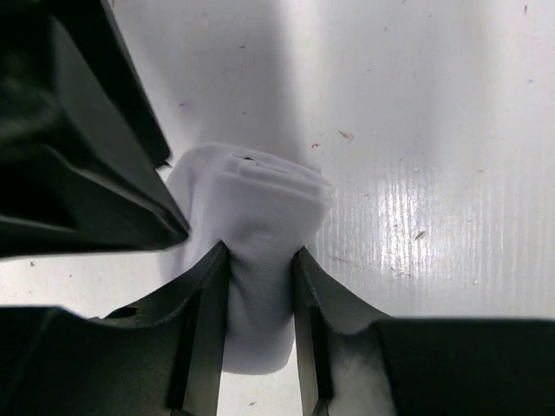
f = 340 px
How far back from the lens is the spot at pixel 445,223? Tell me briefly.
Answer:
About 15.8 centimeters.
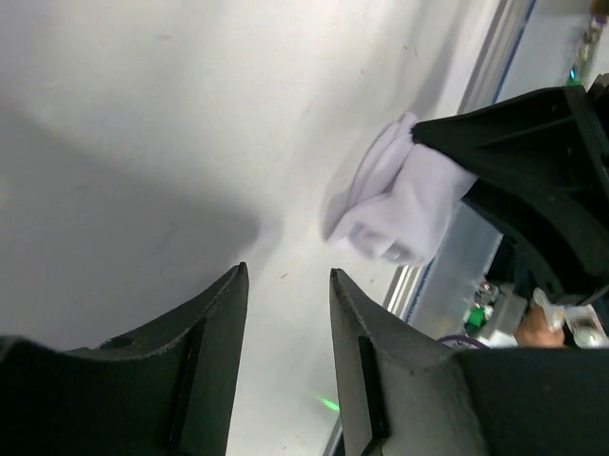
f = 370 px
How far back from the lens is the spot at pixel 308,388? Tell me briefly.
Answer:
About 27.0 centimeters.
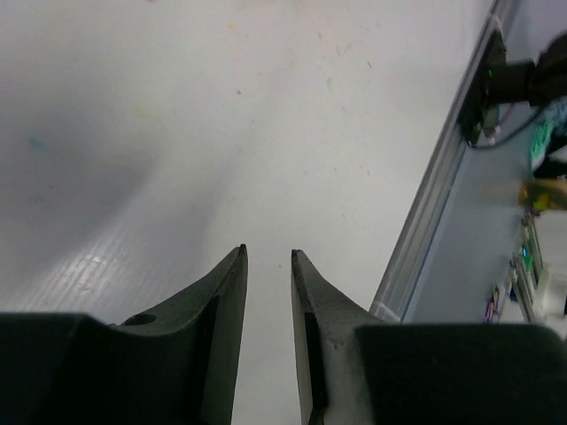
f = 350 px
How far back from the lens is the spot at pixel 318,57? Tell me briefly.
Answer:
About 29.7 centimeters.
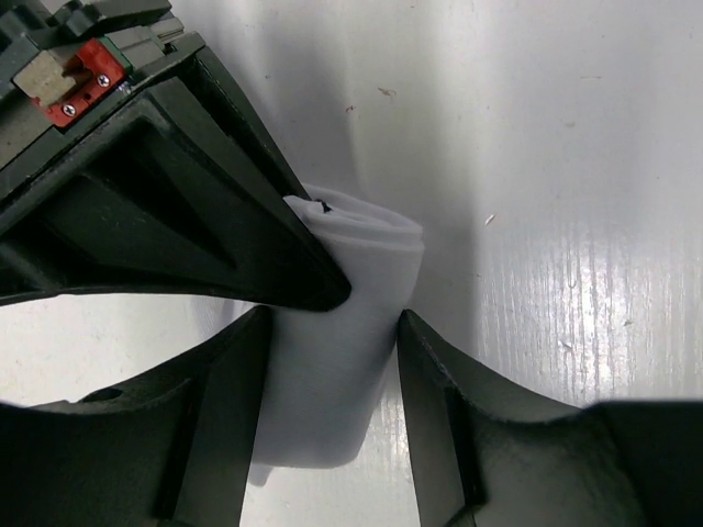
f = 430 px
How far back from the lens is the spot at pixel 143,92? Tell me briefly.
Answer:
About 8.6 centimeters.
